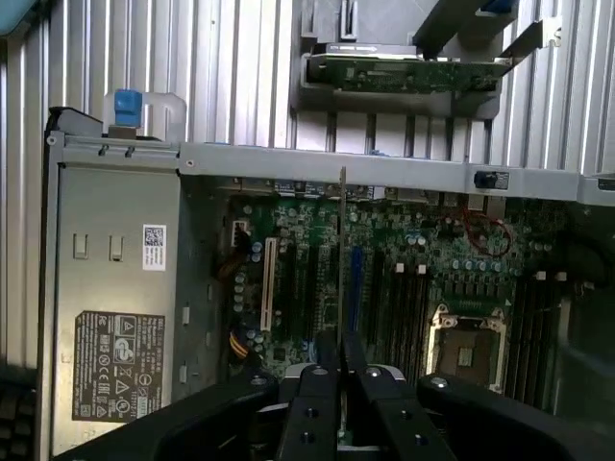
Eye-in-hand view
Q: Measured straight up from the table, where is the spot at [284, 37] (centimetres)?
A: The spot at [284, 37] is 0 cm above the table.
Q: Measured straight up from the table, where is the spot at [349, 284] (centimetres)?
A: The spot at [349, 284] is 2 cm above the table.
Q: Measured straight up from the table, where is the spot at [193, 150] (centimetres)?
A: Relative to the table, the height of the spot at [193, 150] is 17 cm.
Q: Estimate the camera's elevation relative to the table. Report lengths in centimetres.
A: The camera is 38 cm above the table.
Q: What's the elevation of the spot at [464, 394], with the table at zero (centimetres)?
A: Relative to the table, the height of the spot at [464, 394] is 29 cm.
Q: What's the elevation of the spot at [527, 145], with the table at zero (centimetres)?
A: Relative to the table, the height of the spot at [527, 145] is 0 cm.
